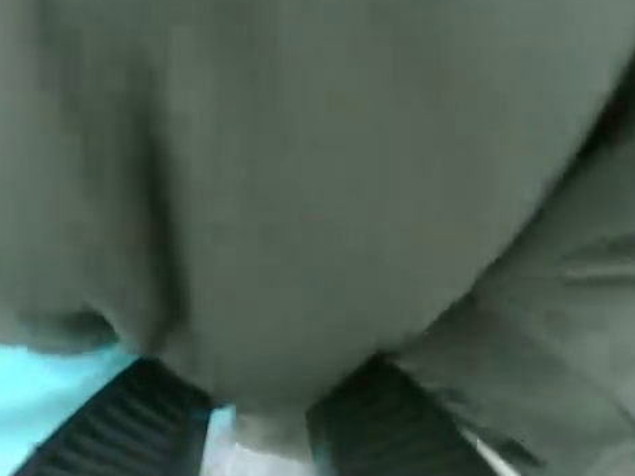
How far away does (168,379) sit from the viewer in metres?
0.110

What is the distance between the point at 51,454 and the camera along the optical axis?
0.284 feet

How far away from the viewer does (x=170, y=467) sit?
89 millimetres

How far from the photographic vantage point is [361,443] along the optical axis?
9.5 centimetres

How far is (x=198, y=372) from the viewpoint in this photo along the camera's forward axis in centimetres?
11.8

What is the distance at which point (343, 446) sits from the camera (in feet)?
0.312

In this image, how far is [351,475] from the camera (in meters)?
0.088
